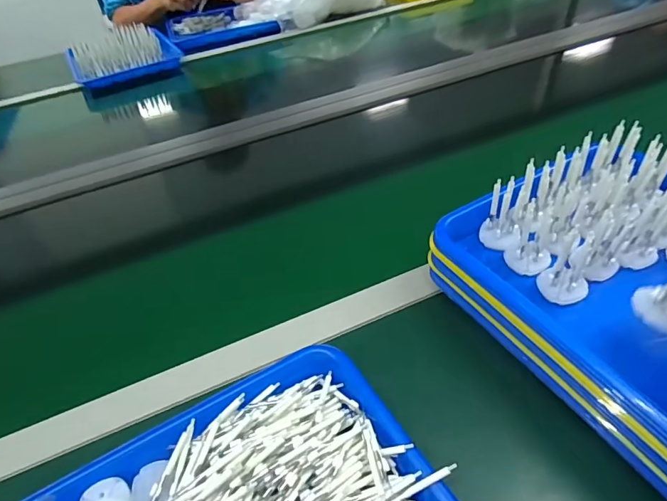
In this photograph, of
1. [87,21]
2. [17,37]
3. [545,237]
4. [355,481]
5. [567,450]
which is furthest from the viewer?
[87,21]

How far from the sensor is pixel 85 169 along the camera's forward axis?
5.425ft

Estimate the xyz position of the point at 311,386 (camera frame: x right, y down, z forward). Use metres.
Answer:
(-0.019, 0.116, 0.362)

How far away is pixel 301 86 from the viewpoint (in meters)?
1.71

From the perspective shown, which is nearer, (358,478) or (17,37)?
(358,478)

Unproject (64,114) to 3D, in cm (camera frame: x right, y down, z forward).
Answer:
(-90.8, -45.4, 145.3)

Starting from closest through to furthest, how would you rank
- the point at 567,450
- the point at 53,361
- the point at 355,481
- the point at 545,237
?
1. the point at 355,481
2. the point at 567,450
3. the point at 545,237
4. the point at 53,361

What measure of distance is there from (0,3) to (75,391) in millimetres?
1397

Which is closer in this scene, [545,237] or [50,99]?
[545,237]

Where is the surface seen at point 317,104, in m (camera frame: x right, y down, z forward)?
(-0.070, -0.623, 1.879)

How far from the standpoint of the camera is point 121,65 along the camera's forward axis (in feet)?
3.27

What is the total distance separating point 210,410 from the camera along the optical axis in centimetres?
34.2

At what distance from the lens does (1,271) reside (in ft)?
4.81

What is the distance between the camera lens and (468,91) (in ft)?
5.48

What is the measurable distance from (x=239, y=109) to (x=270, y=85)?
0.19 m

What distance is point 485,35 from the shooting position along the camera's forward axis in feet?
4.43

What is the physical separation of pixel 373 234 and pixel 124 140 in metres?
1.30

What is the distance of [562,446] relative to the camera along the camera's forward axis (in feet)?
1.12

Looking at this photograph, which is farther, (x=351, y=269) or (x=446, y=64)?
(x=446, y=64)

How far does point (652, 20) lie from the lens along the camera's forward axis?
1.78 metres

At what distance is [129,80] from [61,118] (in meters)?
0.60

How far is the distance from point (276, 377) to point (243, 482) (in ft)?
0.29

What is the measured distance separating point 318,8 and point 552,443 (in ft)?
3.66
